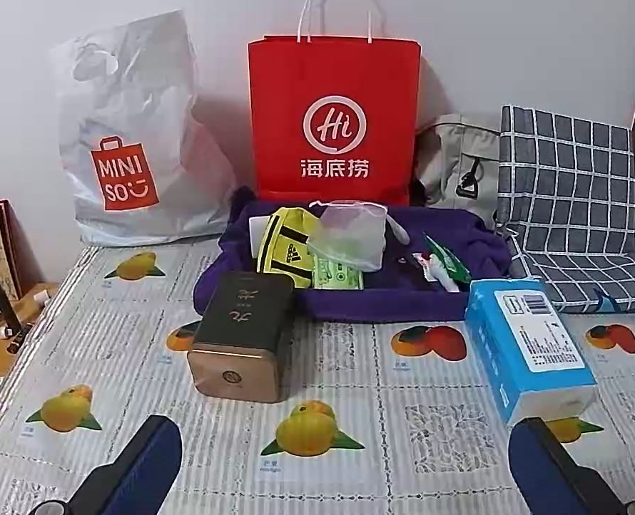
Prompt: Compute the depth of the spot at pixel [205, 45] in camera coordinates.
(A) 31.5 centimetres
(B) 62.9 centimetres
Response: B

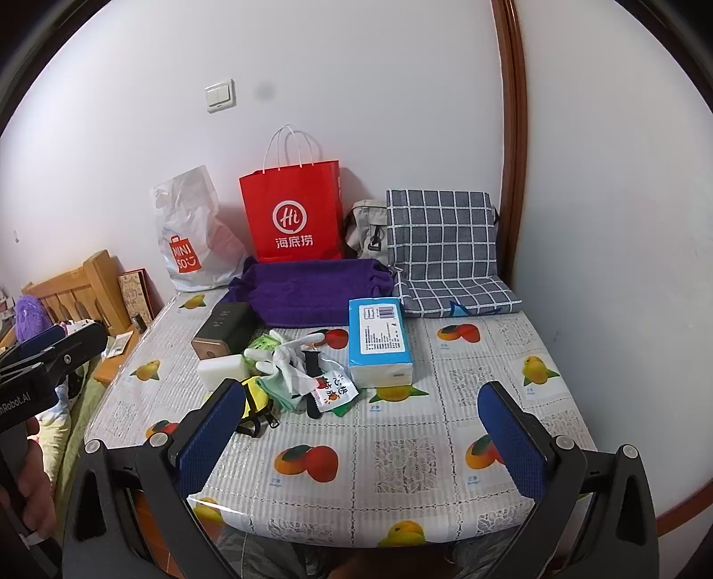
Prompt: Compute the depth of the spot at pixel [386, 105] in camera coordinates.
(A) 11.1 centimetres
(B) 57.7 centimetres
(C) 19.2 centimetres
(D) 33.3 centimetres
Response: B

